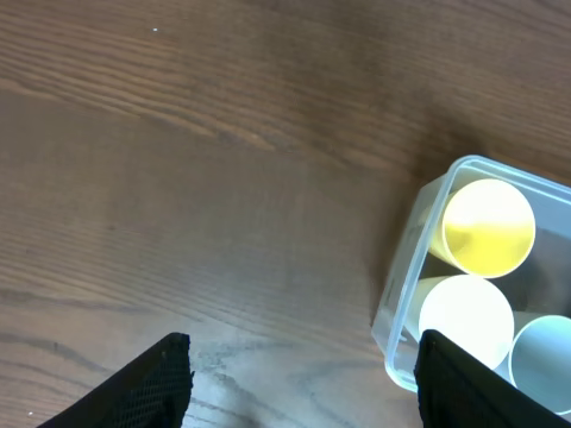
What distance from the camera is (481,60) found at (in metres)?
0.400

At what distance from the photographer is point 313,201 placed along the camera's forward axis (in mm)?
388

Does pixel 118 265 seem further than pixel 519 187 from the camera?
Yes

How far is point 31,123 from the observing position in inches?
15.19

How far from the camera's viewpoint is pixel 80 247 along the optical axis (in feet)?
1.246

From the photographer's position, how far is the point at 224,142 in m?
0.389

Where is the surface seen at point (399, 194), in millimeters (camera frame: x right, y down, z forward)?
(115, -20, 390)

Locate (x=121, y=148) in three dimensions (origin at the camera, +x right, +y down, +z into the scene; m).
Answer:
(-0.162, -0.066, 0.386)

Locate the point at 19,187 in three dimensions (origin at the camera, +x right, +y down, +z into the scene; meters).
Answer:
(-0.260, -0.026, 0.382)

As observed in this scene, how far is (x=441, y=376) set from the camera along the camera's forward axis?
78 mm

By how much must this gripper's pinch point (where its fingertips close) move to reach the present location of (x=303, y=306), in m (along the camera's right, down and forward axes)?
(0.017, 0.057, 0.286)

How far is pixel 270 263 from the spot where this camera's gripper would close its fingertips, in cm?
28.9

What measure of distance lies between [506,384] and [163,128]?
37.9 cm

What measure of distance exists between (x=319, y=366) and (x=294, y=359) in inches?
1.01

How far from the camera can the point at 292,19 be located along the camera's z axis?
1.307ft

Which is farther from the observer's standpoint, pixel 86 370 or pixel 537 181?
pixel 86 370

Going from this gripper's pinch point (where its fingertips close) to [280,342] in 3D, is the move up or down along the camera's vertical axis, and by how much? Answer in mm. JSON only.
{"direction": "down", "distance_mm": 93}

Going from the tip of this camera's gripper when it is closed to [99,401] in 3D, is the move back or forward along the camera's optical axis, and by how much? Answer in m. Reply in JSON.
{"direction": "back", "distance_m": 0.033}

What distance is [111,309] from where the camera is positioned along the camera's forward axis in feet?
1.237

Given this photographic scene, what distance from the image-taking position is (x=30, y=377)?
0.372 m

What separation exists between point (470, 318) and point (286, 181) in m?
0.205

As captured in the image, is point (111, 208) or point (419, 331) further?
point (111, 208)

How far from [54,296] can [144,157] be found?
16.0 centimetres

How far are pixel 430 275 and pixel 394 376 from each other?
11.2cm

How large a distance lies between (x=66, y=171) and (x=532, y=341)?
464mm
